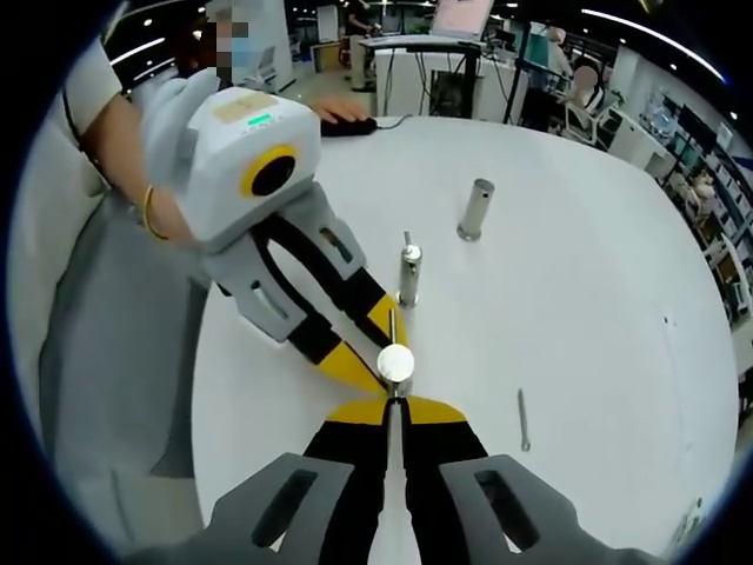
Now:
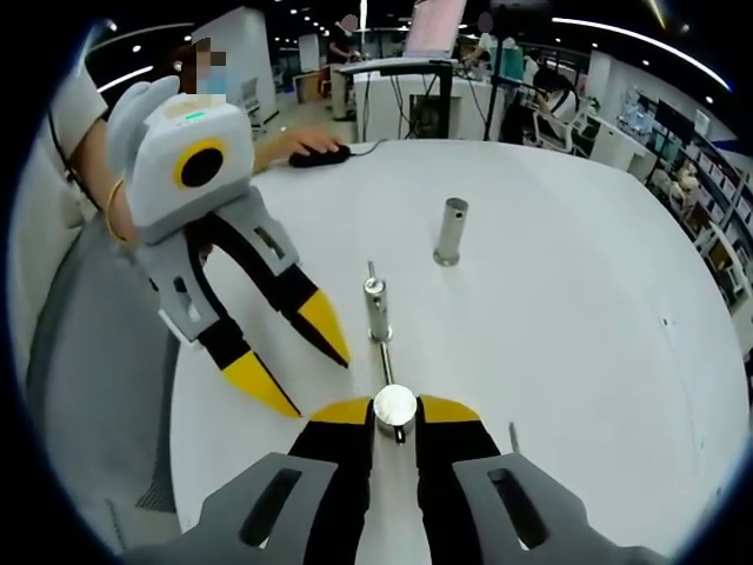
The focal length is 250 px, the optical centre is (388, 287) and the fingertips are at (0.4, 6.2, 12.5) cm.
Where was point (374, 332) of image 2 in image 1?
[403, 296]
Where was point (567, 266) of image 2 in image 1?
[580, 255]
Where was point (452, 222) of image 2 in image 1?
[478, 201]
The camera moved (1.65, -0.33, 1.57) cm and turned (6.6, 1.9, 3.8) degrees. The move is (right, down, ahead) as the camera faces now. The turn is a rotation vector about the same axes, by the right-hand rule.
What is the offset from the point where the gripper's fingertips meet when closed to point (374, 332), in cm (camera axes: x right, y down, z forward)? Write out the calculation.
In image 1: (403, 296)
Lens distortion: small
Without the rotation = (403, 296) rotated by (-6.6, -1.9, -3.8) degrees = (396, 324)
Shift in x = 396 - 374 = 22 px
Pixels from centre = 396 - 388 = 8 px
Depth = (focal length * move right - pixels from centre * move ahead) / shift = (250 * 1.65 - 8 * 1.57) / 22 = (412.5 - 12.56) / 22 = 399.94 / 22 = 18.2 cm
Right of the camera = (x - centre x) * depth / focal length = (374 - 388) * 18.2 / 250 = -1.0 cm
Down from the camera = (y - centre y) * depth / focal length = (332 - 287) * 18.2 / 250 = 3.3 cm
From the fingertips = (right, down, depth) - fingertips = (-1.0, 3.3, 18.2) - (0.4, 6.2, 12.5) = (-1.4, -2.9, 5.7) cm
Between the fingers? no
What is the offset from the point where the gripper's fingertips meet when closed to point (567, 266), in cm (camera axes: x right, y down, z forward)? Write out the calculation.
In image 1: (580, 255)
Lens distortion: too large to triangulate
Estimated depth ~ 23.2 cm
Right of the camera ~ 20.6 cm
Down from the camera ~ -2.4 cm
From the fingertips = (right, down, depth) - fingertips = (20.6, -2.4, 23.2) - (0.4, 6.2, 12.5) = (20.2, -8.6, 10.7) cm
Between the fingers? no
